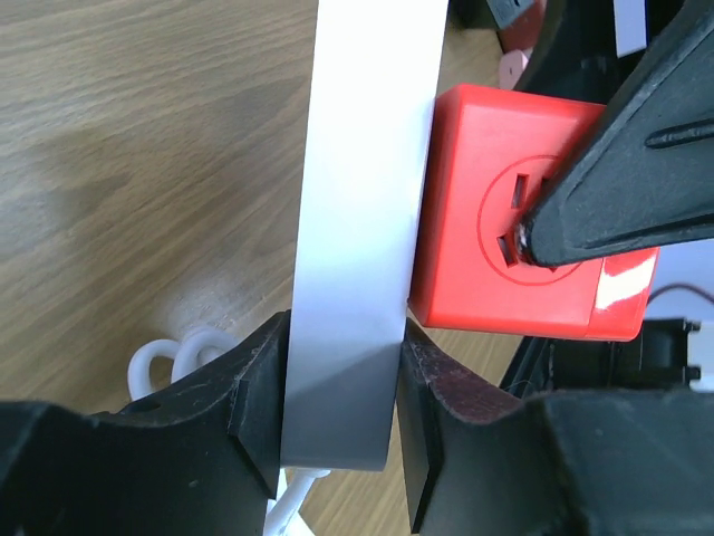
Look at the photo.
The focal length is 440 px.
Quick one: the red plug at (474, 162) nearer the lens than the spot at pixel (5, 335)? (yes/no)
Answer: yes
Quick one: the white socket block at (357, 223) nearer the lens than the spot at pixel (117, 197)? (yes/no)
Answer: yes
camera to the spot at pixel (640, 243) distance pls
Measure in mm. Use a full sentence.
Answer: The range from the camera to the spot at pixel (640, 243) is 98 mm.
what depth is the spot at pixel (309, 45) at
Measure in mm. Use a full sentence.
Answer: In this image, the depth of the spot at pixel (309, 45) is roughly 275 mm.
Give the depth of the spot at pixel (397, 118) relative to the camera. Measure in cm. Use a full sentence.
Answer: The distance between the lens and the spot at pixel (397, 118) is 10.2 cm.
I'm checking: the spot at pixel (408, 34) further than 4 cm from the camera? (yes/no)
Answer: yes
